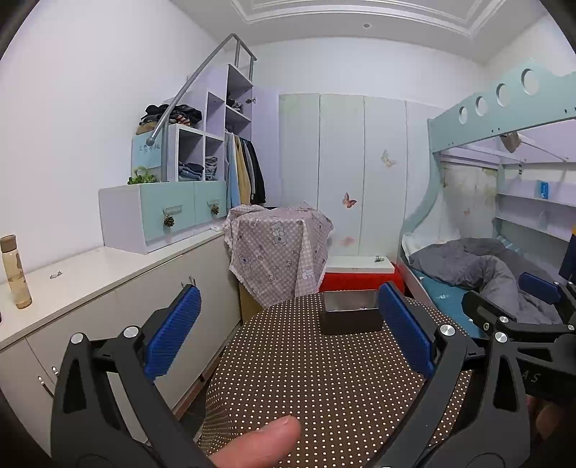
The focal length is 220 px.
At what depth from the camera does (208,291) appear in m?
1.07

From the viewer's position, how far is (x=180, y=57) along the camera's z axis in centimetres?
118.3

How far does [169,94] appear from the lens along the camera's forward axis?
1.19m

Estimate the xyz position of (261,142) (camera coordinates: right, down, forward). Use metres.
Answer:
(-0.240, -0.688, 1.820)

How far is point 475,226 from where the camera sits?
5.252ft

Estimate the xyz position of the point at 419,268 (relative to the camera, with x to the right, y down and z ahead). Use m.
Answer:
(0.942, 0.330, 1.383)

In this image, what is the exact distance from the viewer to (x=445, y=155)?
1.56 m

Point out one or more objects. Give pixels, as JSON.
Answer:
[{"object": "bottle", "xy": [14, 274]}, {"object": "white counter", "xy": [90, 270]}]

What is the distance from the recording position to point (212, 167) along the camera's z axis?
134.9 cm

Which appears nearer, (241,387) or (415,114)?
(241,387)

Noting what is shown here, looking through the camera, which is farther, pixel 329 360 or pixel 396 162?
pixel 396 162

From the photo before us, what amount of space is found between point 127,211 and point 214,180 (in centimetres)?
68.8

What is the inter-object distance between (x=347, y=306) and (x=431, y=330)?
0.50 m

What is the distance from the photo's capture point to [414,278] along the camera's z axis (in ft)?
4.46

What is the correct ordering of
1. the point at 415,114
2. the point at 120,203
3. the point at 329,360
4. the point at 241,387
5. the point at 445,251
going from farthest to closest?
the point at 415,114, the point at 445,251, the point at 120,203, the point at 329,360, the point at 241,387

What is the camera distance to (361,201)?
6.014 ft

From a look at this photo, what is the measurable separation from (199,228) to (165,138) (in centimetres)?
51.9

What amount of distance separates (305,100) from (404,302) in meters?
2.01
